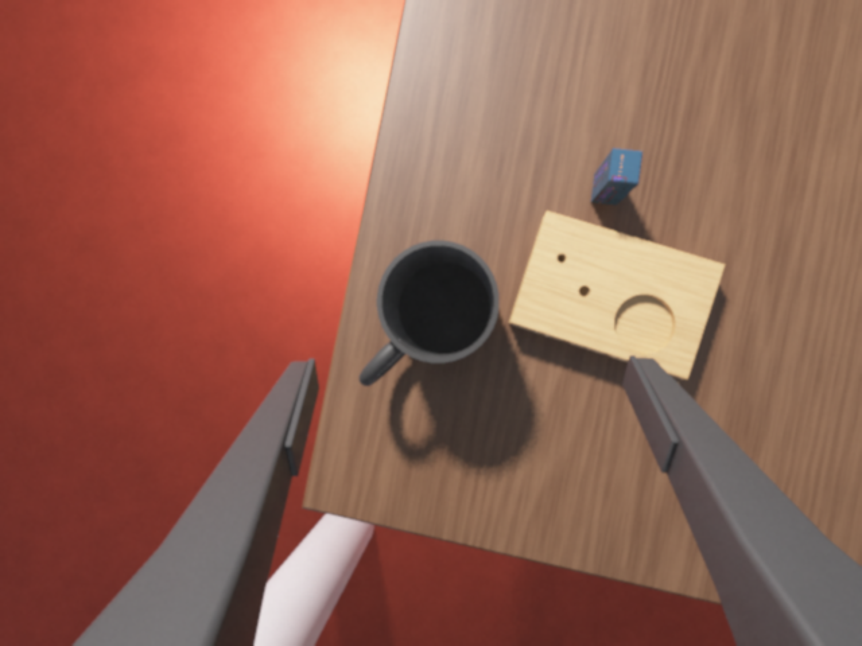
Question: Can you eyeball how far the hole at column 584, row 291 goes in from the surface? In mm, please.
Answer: 9

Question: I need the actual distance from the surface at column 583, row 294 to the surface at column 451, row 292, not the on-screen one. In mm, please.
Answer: 92

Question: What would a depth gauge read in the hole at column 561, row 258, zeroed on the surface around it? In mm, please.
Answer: 12

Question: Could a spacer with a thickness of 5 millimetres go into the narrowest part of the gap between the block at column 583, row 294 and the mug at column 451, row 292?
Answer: Yes

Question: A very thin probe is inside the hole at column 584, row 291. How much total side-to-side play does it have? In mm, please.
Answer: 8

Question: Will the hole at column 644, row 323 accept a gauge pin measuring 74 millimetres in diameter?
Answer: No

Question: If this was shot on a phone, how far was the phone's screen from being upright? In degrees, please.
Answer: 85

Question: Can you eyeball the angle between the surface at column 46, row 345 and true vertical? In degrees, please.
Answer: 90

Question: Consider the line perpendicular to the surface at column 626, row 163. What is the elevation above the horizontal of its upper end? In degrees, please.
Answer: 90

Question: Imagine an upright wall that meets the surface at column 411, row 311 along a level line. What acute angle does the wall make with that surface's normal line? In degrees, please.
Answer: 0

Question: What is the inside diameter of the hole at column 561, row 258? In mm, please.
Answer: 6

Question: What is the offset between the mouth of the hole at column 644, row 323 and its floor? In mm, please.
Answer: 6

